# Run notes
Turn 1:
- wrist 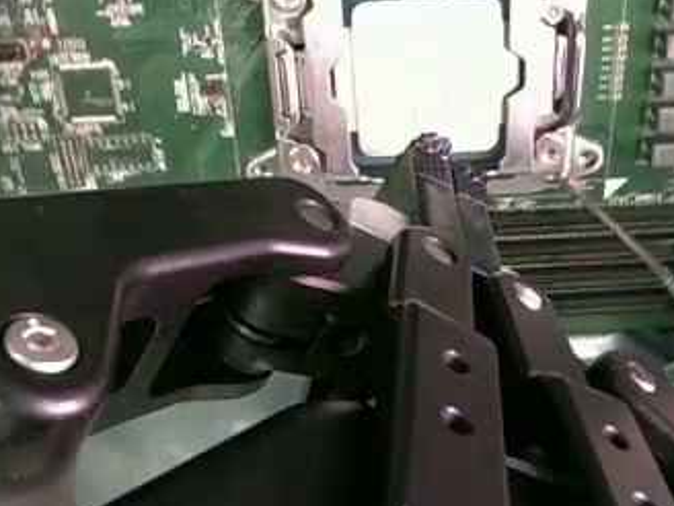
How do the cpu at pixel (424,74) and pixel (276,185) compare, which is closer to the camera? It looks like pixel (276,185) is nearer.
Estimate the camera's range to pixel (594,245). Its depth is about 24.5 cm.
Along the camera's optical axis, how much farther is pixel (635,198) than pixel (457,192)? About 9.2 cm further away.
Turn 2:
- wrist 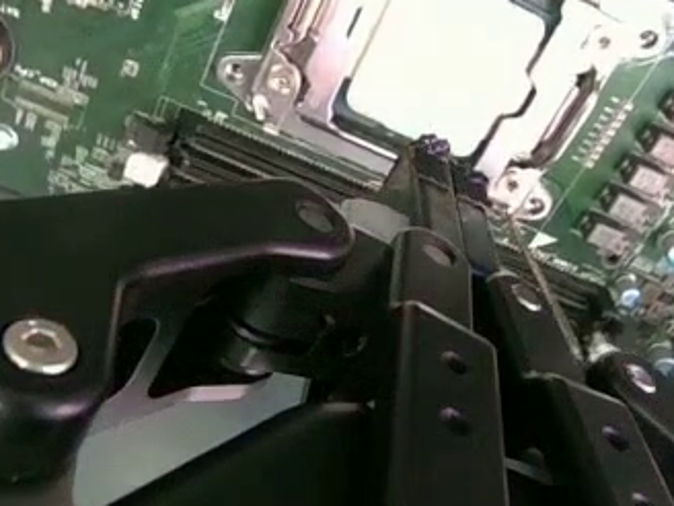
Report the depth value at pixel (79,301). 7.8 cm, roughly.
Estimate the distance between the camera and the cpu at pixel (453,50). The camera is 20.5 cm from the cpu at pixel (453,50).
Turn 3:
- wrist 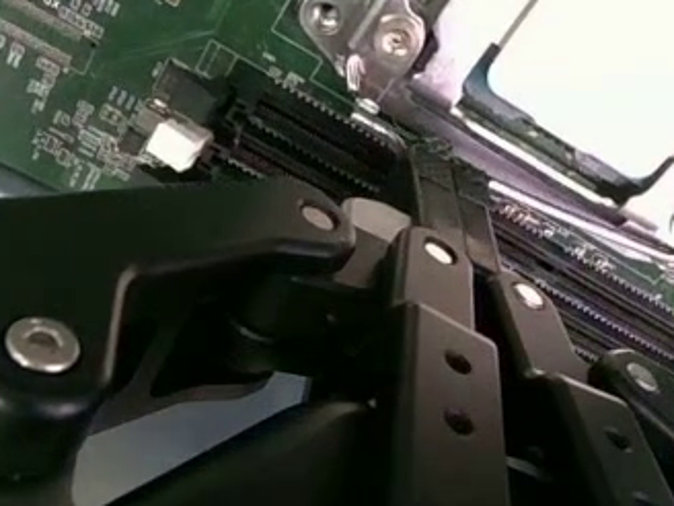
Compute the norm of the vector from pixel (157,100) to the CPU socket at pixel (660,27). Roughly 9.3 cm.
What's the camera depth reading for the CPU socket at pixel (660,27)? Estimated at 13.5 cm.
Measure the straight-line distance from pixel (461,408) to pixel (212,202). I'd say 4.1 cm.
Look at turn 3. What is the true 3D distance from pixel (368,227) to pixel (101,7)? ~6.7 cm
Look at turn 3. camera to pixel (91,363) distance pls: 7.3 cm from the camera.
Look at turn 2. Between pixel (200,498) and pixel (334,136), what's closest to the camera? Pixel (200,498), I think.
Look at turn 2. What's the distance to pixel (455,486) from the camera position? 7.3 cm or so.
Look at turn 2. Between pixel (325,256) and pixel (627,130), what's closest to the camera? Pixel (325,256) is nearer.
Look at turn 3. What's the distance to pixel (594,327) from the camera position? It's 17.9 cm away.
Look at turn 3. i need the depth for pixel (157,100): That's 15.8 cm.
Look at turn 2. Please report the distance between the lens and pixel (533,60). It's roughly 20.6 cm from the lens.
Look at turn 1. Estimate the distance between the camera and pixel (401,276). Pixel (401,276) sits about 10.8 cm away.
